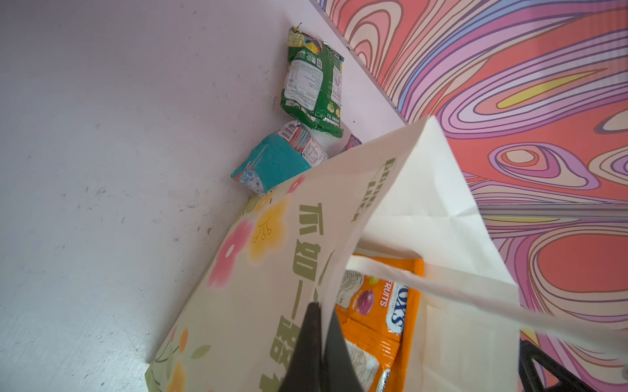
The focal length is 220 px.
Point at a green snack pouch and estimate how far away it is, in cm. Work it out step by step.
Pixel: (310, 93)
Edge pixels: (310, 127), (320, 40)
Apparent size = sqrt((320 - 310)**2 + (127 - 40)**2) = 88 px
Actual size ~ 13.6 cm
Distance from the camera = focal length * actual size / apparent size = 220 * 13.6 / 88 = 34.0 cm
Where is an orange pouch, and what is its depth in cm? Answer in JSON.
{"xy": [376, 304], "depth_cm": 19.8}
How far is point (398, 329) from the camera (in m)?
0.192
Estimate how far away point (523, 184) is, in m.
0.669
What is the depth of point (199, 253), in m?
0.267
